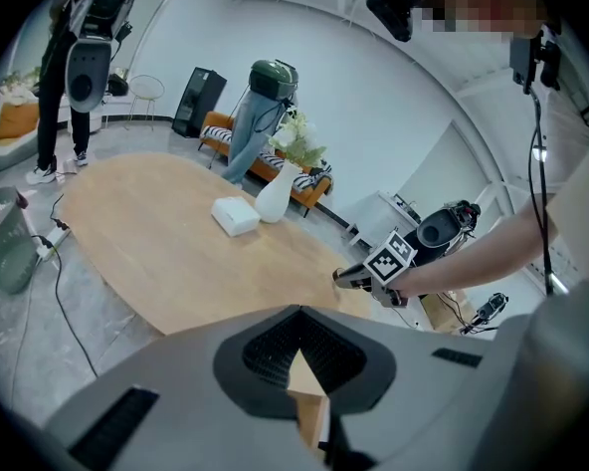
Give me the difference in range between pixel (360,207) and pixel (160,221), the first being farther. [metres]

It's 1.951 m farther away.

How much farther from the viewer is pixel (402,111) than pixel (164,301), in metres?

1.253 m more distance.

How long would a straight line from pixel (402,111) to pixel (160,221) be, in metres?

roughly 2.716 m

In terms of distance from the camera, does pixel (196,210) exceed pixel (161,265)? Return a boolean.

True

Estimate the distance between the camera and pixel (402,119). [metres]

I'd say 1.499 m.

Please compute the straight-line distance between pixel (196,210) and pixel (161,265). [metres]

I get 0.184 m.

Not the pixel distance, the real one: how far is pixel (402,119) from pixel (360,207), in metres?

The distance is about 1.447 m.

